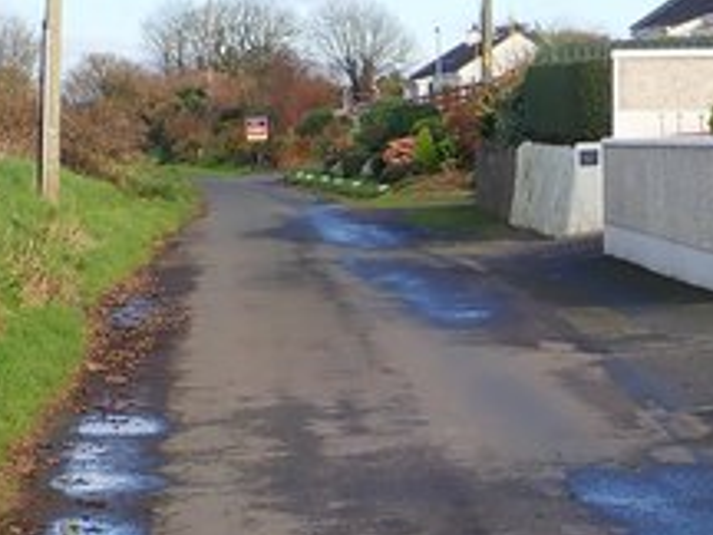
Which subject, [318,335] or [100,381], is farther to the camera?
[318,335]

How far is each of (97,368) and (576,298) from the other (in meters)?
7.17

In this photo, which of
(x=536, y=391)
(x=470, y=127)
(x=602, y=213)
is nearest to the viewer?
(x=536, y=391)

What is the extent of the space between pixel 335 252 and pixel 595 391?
709 inches

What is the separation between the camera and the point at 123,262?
28.8 metres

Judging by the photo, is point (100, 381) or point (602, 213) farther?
point (602, 213)

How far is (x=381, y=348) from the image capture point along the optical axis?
1822cm

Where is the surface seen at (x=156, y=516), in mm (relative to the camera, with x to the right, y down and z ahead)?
(-1048, 1308, 10393)

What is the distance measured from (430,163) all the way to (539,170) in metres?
18.8

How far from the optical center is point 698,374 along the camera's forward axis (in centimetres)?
1510

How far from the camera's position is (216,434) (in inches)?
521

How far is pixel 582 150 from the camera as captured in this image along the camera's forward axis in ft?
108

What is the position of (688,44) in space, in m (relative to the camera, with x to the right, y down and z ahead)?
(6.18, -4.14, 36.01)

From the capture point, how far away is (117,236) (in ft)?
104

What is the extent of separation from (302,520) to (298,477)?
4.24ft

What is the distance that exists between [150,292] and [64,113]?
78.3 ft

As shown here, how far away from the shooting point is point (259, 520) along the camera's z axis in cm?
1022

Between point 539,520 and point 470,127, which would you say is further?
point 470,127

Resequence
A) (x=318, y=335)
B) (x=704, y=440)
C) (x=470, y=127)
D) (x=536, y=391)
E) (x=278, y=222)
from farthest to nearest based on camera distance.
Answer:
(x=470, y=127) > (x=278, y=222) > (x=318, y=335) > (x=536, y=391) > (x=704, y=440)

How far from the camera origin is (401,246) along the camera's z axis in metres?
34.2

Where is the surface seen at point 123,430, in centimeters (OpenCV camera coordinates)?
(-157, 110, 1338)

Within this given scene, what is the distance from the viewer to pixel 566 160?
3402 centimetres

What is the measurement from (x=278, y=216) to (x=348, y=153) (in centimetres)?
1959
